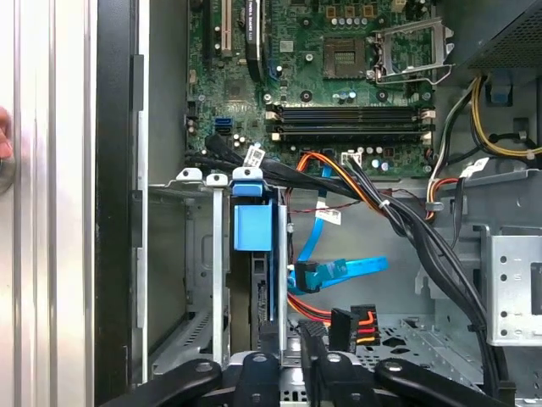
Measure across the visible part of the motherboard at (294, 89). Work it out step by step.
True size ≈ 24.1 cm
Opposite edges: (189, 89), (432, 89)
Apparent size = 432 − 189 = 243 px
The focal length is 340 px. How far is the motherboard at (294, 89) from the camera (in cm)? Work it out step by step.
Distance = focal length × true size ÷ apparent size = 340 × 24.1 ÷ 243 = 33.7 cm
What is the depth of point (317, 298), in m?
0.35
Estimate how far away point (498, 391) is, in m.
0.19
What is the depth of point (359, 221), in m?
0.35
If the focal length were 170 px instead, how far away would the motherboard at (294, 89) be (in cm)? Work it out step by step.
Distance = focal length × true size ÷ apparent size = 170 × 24.1 ÷ 243 = 16.9 cm
